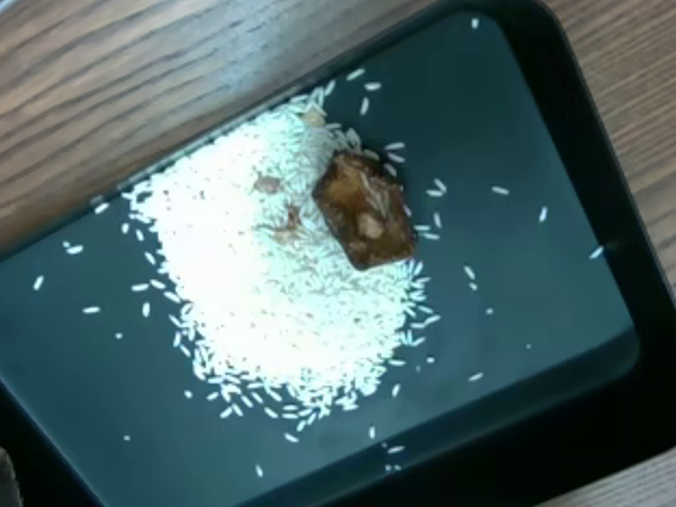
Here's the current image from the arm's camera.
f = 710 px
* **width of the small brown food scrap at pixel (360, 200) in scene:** 0.030 m
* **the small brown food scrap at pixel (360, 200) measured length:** 0.043 m
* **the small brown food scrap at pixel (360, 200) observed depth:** 0.250 m
